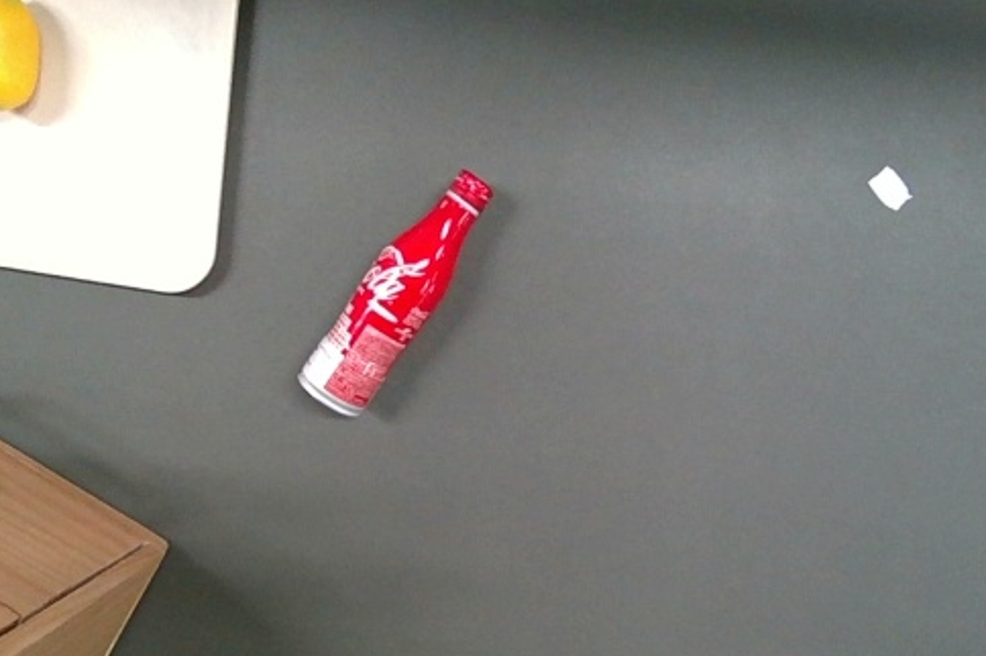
**Question:** Where, left or right, would the tray at pixel (94,186) be in a left-right mirrored copy of the picture?
[1] right
[2] left
**Answer:** [1]

**Question:** If a spotlight crossed the photo starting at the right edge, would it light the tray at pixel (94,186) before or after lighting the centre?
[1] before
[2] after
**Answer:** [2]

